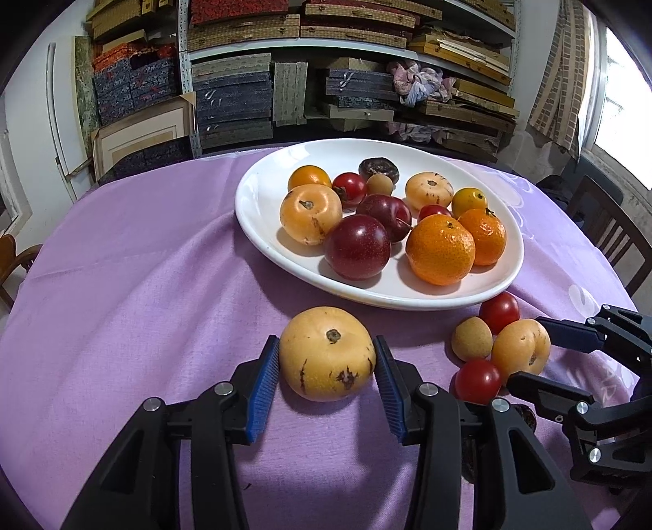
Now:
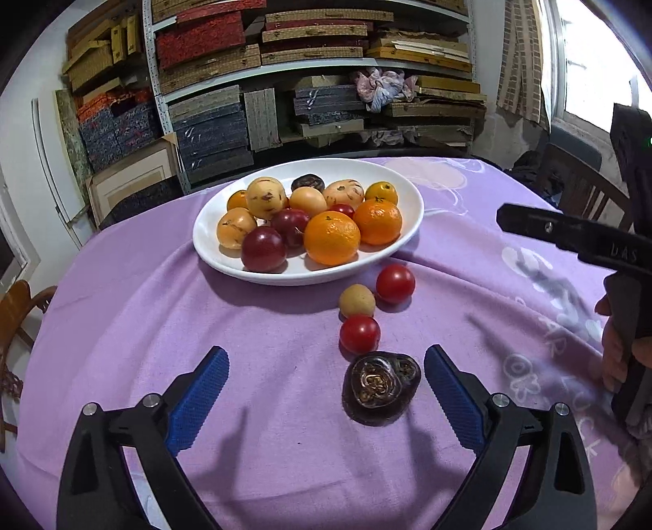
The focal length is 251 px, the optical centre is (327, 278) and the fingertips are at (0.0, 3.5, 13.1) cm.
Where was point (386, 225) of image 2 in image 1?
[493, 244]
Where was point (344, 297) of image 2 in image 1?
[465, 334]
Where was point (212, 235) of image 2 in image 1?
[261, 216]
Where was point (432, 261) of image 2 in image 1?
[528, 295]
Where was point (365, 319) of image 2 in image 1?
[488, 365]
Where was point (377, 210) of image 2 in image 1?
[489, 225]
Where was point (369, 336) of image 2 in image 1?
[493, 387]
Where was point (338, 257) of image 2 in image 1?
[453, 277]
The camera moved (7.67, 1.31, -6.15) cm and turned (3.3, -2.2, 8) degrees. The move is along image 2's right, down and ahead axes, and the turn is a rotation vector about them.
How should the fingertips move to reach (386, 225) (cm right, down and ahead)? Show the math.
In image 1: (493, 244)
Lens distortion: too large to triangulate
Depth by eye ≈ 21.7 cm
Right of the camera ≈ 5.3 cm
Down from the camera ≈ -4.7 cm
From the fingertips = (right, down, depth) - fingertips = (5.3, -4.7, 21.7) - (0.0, 3.5, 13.1) = (5.3, -8.2, 8.6) cm
Between the fingers? no
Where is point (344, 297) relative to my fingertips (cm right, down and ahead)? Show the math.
In image 1: (465, 334)
Lens distortion: too large to triangulate
Depth by eye ≈ 18.3 cm
Right of the camera = (x - centre x) * depth / focal length = (344 - 327) * 18.3 / 251 = 1.2 cm
Down from the camera = (y - centre y) * depth / focal length = (297 - 278) * 18.3 / 251 = 1.4 cm
From the fingertips = (right, down, depth) - fingertips = (1.2, 1.4, 18.3) - (0.0, 3.5, 13.1) = (1.2, -2.1, 5.2) cm
Between the fingers? no
